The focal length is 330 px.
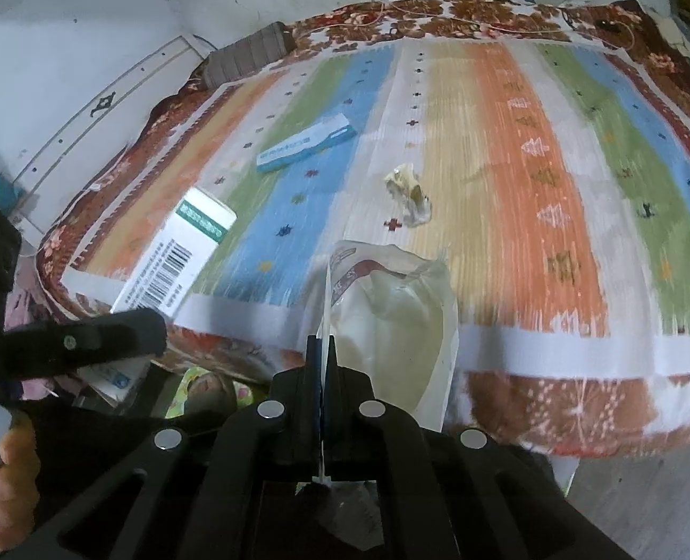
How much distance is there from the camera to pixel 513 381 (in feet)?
0.810

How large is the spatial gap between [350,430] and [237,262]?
36.4cm

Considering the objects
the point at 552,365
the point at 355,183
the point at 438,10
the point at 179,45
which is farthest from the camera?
the point at 179,45

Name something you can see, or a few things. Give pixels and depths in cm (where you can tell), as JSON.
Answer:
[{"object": "blue-white box", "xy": [305, 143], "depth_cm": 52.7}, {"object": "striped bedspread", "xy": [533, 143], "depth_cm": 38.6}, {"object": "translucent cream plastic bag", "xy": [395, 319]}, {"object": "crumpled wrapper", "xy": [409, 194], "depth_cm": 35.3}]

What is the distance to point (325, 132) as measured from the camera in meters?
0.525

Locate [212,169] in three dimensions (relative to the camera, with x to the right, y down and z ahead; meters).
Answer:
(-0.266, -0.224, 0.594)

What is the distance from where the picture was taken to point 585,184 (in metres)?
0.322

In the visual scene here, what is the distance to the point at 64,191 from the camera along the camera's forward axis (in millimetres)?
795

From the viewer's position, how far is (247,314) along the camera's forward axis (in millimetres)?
357

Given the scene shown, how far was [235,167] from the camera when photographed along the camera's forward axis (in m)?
0.565

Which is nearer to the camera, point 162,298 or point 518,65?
point 162,298

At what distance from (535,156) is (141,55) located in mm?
1519

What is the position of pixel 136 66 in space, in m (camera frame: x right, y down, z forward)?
(-0.873, -0.915, 0.956)

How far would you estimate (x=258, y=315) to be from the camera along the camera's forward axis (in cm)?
35.2

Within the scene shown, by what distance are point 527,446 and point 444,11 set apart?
1.175 m

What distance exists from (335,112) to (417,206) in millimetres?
346

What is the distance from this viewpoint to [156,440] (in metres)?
0.063

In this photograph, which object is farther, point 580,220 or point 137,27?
point 137,27
